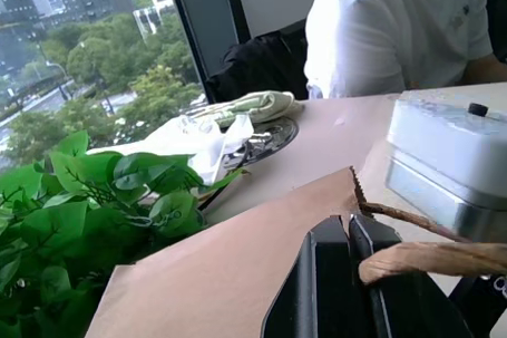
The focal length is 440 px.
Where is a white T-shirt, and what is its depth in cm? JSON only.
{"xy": [396, 17], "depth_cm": 80.4}
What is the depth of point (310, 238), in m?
0.080
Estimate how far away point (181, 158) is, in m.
0.457
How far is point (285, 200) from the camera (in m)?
0.202
